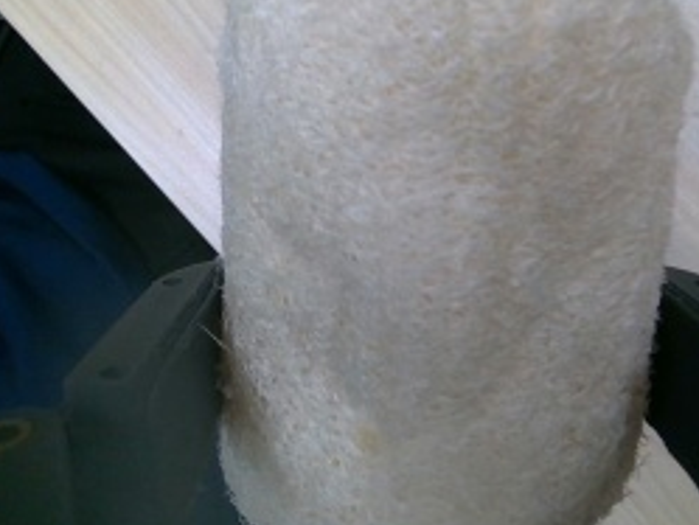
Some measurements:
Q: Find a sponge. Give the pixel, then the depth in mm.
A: 442,251, 65 millimetres
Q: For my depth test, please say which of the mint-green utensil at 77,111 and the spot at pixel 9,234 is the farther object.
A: not visible
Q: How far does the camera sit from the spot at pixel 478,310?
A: 67 millimetres
